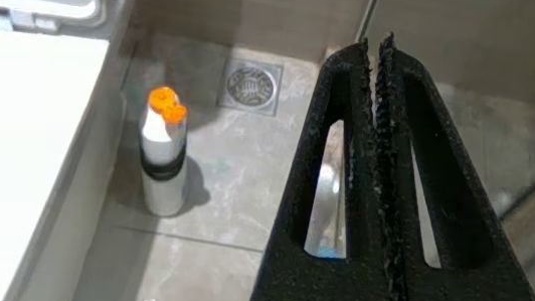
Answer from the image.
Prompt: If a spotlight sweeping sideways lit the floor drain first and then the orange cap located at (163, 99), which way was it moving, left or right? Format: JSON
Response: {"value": "left"}

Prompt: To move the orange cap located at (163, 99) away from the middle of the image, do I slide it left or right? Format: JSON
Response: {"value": "left"}

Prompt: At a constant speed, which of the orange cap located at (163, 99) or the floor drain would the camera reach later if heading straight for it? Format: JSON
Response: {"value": "the floor drain"}

